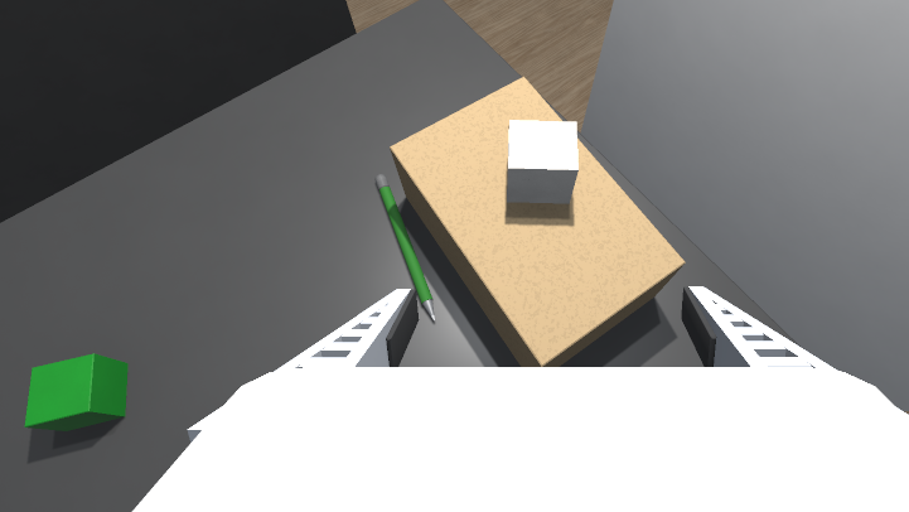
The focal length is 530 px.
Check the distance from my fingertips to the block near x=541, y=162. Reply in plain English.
roughly 18.5 cm
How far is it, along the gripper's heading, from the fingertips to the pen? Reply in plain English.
The pen: 25.2 cm.
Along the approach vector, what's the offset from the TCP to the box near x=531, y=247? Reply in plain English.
Still 19.1 cm.
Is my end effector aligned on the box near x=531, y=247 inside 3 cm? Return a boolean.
False
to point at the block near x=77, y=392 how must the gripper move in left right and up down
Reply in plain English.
29.0 cm left and 14.4 cm down to line up with the block near x=77, y=392.
